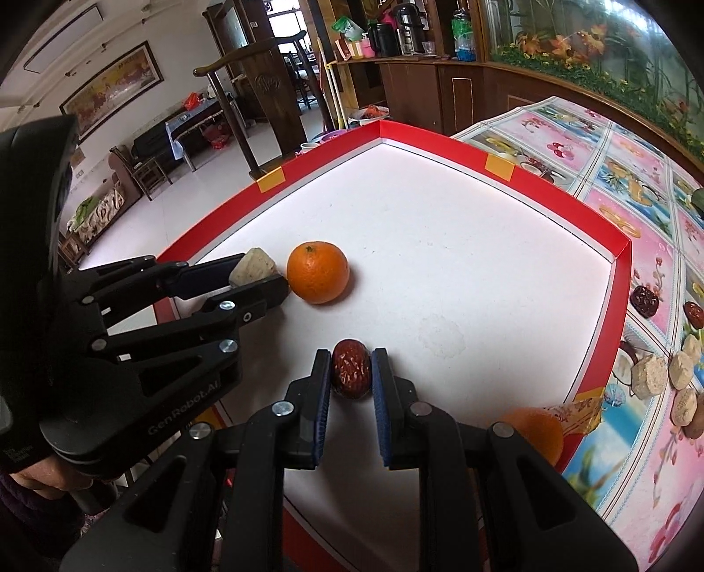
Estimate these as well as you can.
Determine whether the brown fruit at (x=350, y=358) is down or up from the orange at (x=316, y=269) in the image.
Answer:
down
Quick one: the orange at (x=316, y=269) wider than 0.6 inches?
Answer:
yes
